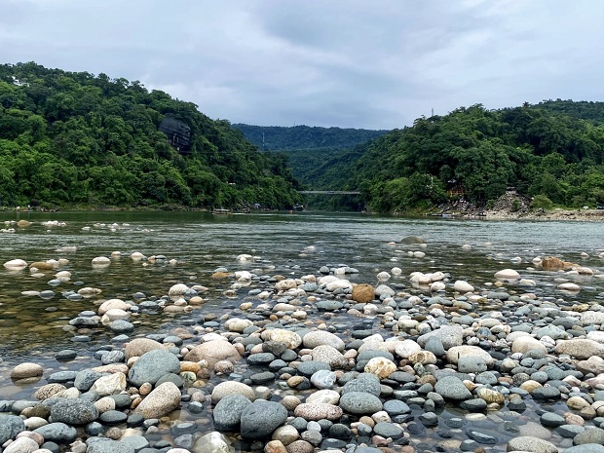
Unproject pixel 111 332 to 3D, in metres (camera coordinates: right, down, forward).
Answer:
(-3.17, 1.77, 7.52)

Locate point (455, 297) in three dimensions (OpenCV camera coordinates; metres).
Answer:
(3.69, 1.72, 11.06)

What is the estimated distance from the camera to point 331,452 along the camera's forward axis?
395cm

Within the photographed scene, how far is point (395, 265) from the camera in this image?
17.0m

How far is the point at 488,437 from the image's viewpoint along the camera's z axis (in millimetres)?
4371

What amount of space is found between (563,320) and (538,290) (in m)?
4.00

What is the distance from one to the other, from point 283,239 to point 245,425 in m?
25.2

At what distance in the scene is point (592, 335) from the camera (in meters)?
7.43

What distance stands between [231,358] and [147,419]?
1946 millimetres

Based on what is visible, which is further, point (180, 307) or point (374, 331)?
point (180, 307)

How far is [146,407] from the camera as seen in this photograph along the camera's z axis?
15.4 feet

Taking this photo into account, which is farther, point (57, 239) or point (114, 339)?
point (57, 239)

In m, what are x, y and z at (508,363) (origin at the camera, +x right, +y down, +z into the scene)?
(2.78, 1.86, 6.22)

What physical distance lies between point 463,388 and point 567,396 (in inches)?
48.0

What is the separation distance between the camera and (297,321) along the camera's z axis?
8484 mm

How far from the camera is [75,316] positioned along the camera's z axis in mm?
8417

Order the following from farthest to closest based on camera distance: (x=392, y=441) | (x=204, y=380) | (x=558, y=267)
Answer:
(x=558, y=267) → (x=204, y=380) → (x=392, y=441)

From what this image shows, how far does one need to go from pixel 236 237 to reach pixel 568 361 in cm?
2533

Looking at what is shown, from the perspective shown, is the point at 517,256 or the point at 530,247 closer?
the point at 517,256

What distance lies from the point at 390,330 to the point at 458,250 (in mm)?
16115

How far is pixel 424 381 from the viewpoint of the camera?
18.5ft

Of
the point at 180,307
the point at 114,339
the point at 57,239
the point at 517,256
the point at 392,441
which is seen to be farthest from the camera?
the point at 57,239

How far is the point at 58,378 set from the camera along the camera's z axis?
17.5ft
